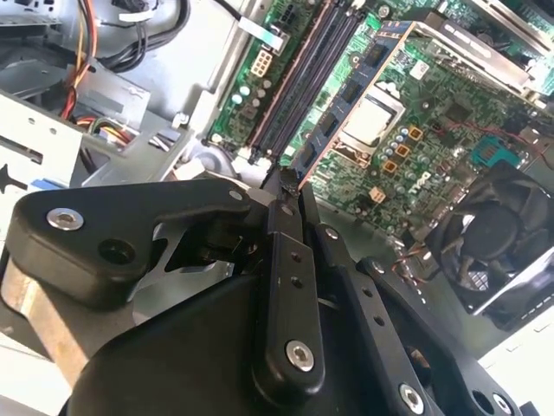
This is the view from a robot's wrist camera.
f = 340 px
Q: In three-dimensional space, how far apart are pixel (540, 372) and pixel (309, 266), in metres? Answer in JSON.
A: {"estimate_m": 0.243}
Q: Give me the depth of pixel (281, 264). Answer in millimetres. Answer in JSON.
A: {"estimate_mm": 86}
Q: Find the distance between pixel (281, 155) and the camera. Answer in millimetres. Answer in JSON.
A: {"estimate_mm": 320}
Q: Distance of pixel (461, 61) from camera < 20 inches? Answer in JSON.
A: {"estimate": true}
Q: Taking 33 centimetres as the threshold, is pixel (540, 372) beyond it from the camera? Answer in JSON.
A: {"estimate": false}
